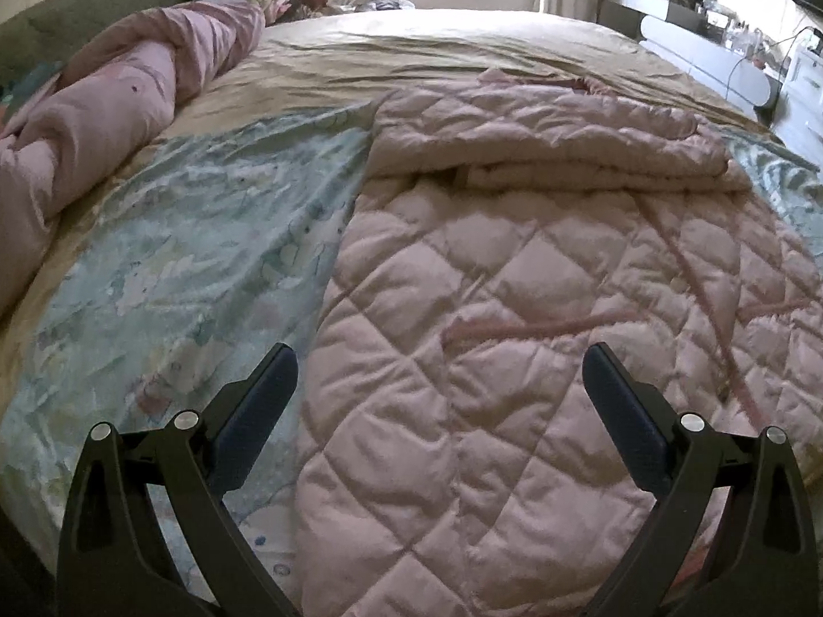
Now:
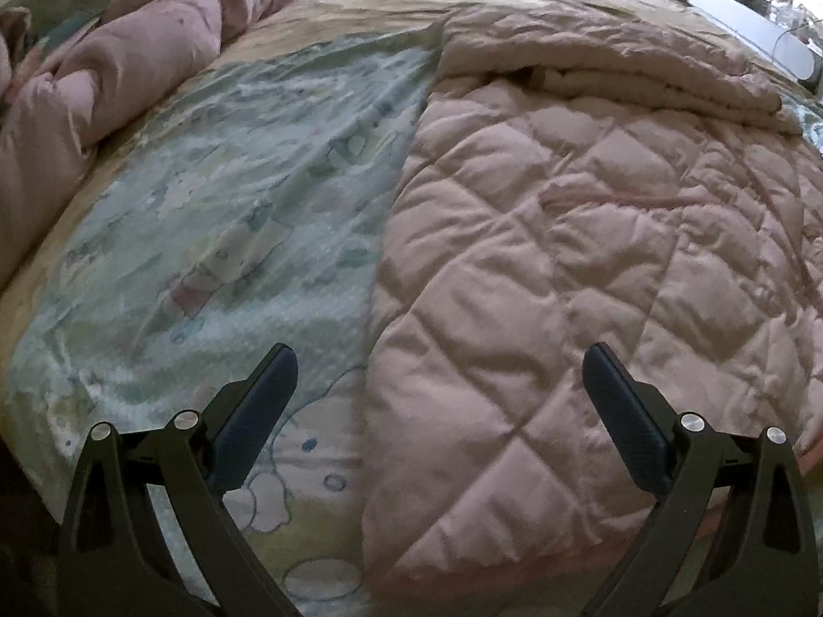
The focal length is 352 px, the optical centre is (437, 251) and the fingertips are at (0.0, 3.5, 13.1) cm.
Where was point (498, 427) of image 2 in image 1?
[390, 547]
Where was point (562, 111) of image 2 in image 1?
[481, 221]
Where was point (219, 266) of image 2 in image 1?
[174, 378]
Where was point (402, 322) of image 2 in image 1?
[317, 461]
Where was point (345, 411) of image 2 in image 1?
[284, 516]
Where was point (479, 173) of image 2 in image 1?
[388, 311]
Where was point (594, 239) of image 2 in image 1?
[486, 383]
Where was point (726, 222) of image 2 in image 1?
[635, 343]
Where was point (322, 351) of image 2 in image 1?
[262, 468]
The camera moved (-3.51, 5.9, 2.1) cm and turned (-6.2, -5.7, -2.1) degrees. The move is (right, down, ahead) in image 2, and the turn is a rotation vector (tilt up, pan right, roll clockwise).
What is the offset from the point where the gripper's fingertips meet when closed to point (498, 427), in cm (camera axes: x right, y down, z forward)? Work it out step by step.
Same point in image 1: (390, 547)
Lens distortion: too large to triangulate
Depth by eye ~ 11.3 cm
Right of the camera ~ 2.1 cm
Down from the camera ~ 6.3 cm
From the fingertips = (right, down, depth) - fingertips = (2.1, 6.3, 11.3) - (0.0, 3.5, 13.1) = (2.1, 2.8, -1.8) cm
Between the fingers? no
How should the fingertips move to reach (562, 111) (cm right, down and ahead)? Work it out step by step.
Same point in image 1: (481, 221)
Lens distortion: too large to triangulate
Depth by eye ~ 25.6 cm
Right of the camera ~ 10.1 cm
Down from the camera ~ -11.3 cm
From the fingertips = (right, down, depth) - fingertips = (10.1, -11.3, 25.6) - (0.0, 3.5, 13.1) = (10.1, -14.8, 12.5) cm
Between the fingers? no
